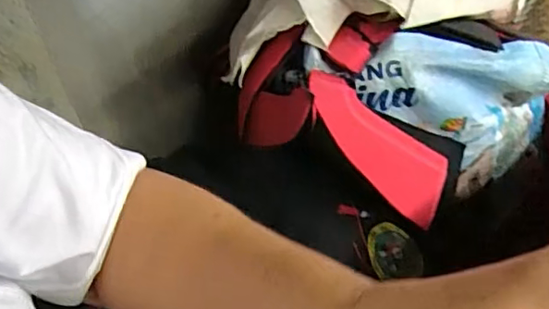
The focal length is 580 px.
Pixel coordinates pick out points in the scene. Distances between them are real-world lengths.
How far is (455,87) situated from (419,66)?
1.81 inches

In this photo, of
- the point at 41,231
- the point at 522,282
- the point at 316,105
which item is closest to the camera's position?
the point at 522,282

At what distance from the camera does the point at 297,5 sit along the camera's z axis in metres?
0.546

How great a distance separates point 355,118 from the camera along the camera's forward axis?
1.770ft

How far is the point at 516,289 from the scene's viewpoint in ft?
0.578

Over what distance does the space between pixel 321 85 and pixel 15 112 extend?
0.322m

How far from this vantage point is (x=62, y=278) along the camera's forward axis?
0.311m

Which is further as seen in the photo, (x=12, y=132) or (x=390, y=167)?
(x=390, y=167)

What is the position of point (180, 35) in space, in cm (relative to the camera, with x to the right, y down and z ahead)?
(-11.7, -14.8, 71.2)

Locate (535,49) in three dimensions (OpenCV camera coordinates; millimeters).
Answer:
(257, -104, 570)

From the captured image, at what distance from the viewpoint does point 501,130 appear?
23.01 inches

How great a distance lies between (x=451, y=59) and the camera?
546 mm

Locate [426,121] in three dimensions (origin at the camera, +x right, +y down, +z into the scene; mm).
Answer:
(149, -32, 564)

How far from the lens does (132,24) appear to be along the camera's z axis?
0.620m

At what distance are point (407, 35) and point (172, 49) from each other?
0.308m

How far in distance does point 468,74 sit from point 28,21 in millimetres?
403

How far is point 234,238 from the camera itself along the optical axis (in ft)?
0.934

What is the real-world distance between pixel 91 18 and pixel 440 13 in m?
0.345

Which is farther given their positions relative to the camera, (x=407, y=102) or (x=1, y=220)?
(x=407, y=102)

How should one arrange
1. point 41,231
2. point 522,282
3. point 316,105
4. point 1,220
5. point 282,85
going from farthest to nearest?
point 282,85 → point 316,105 → point 41,231 → point 1,220 → point 522,282

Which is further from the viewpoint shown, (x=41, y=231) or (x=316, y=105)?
(x=316, y=105)

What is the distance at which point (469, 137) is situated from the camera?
56.7 cm

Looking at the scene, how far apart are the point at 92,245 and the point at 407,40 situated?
14.43 inches
